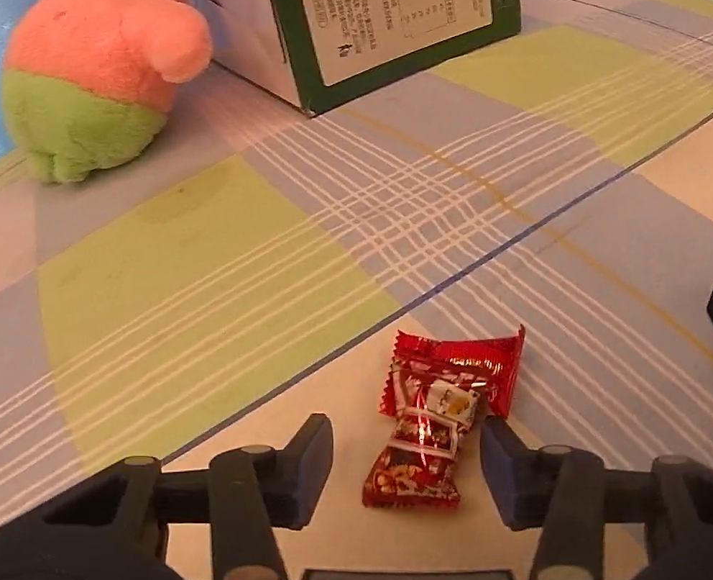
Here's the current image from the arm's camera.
- the green box at pixel (401,6) depth (cm): 33.3
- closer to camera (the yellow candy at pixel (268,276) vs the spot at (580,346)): no yellow candy in this image
- camera range to the spot at (266,290) (cm): 24.2
- the spot at (462,255) distance from lens (cm): 23.4
- pixel of the checked tablecloth: (193,272)
- snack position in the image: (435,428)
